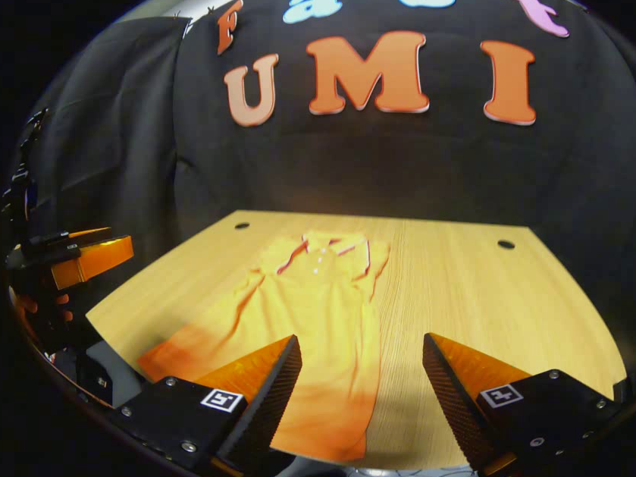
- point [178, 237]–point [382, 164] distance (cm): 87.4
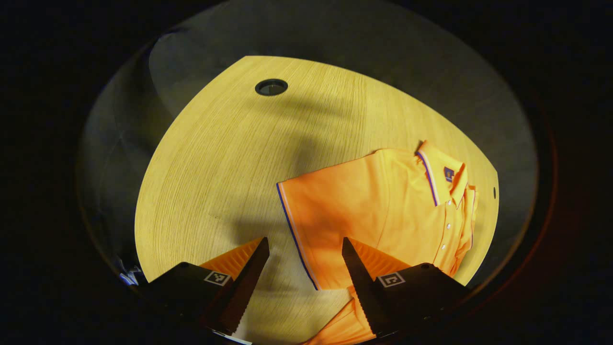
- point [293, 260]–point [267, 195] distance (cm): 8.9
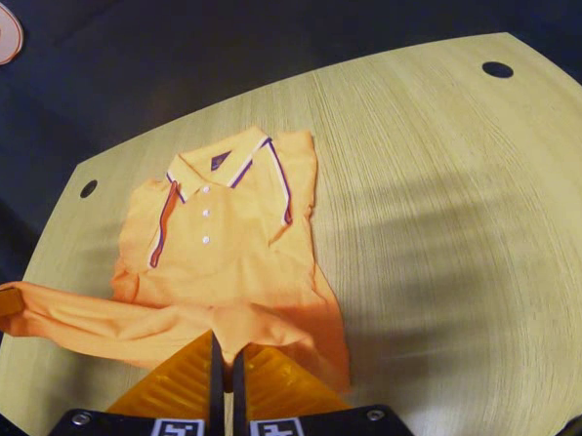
- point [120, 222]–point [307, 252] distance (cm): 30.9
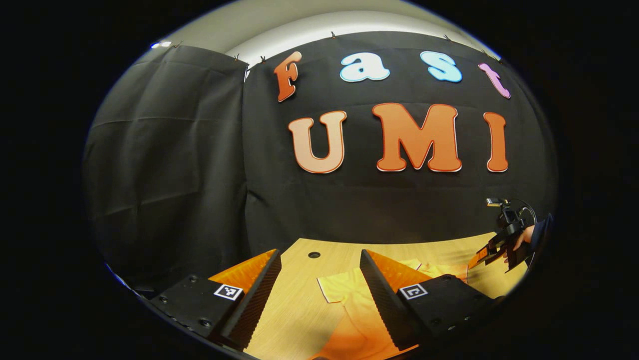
- point [239, 157]–point [214, 230] distance (cm): 49.1
